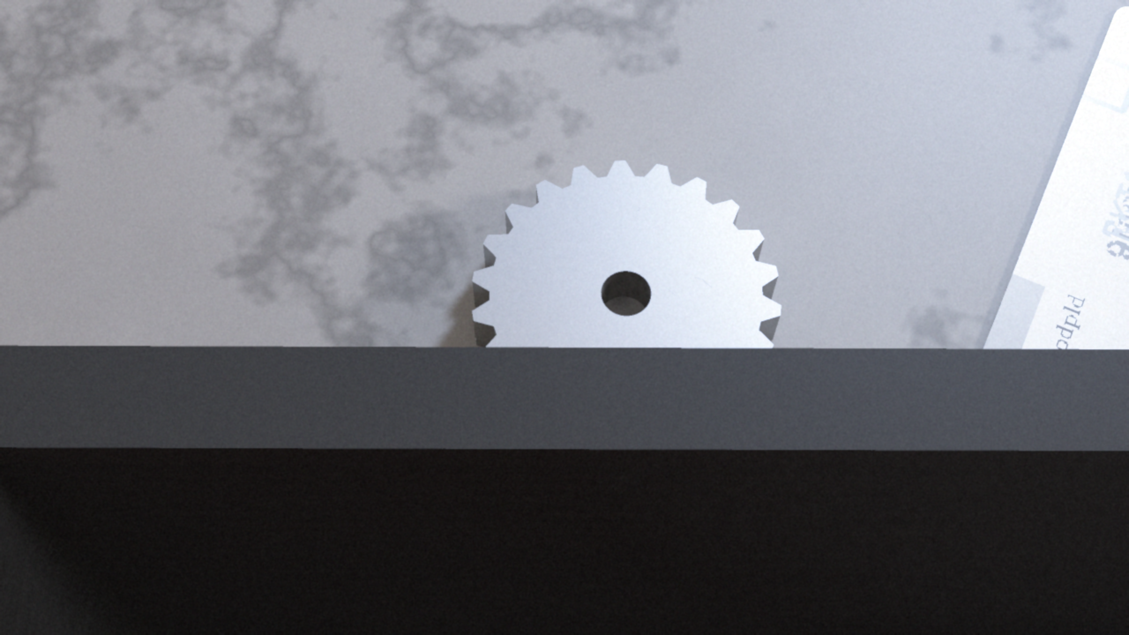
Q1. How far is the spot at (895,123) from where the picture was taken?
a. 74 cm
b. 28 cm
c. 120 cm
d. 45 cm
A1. b

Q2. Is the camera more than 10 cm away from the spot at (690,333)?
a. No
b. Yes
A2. b

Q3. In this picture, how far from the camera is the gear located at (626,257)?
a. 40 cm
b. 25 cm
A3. b

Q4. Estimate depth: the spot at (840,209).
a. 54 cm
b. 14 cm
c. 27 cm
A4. c

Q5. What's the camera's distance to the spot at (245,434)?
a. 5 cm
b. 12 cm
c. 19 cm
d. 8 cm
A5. b

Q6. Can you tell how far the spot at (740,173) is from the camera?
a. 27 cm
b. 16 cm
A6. a

